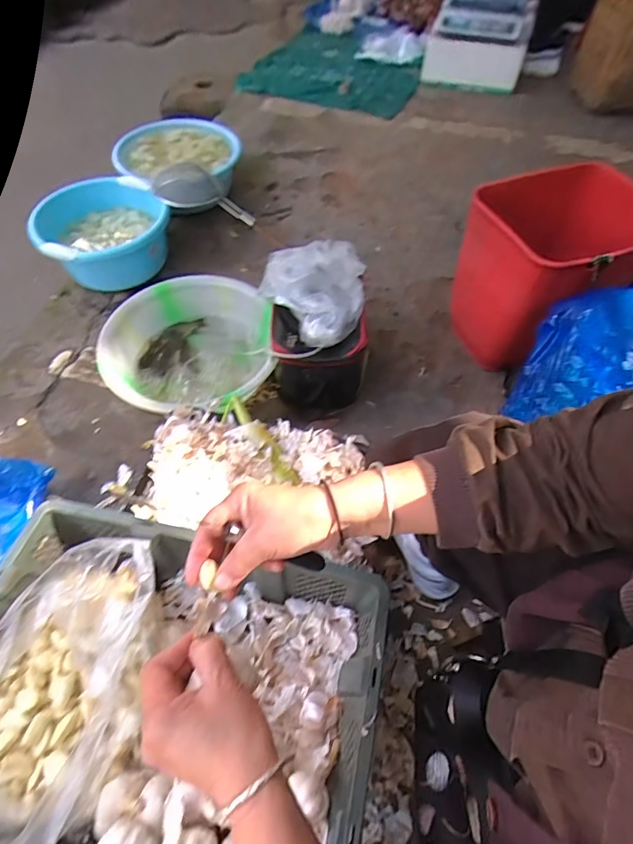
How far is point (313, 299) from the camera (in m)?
0.83
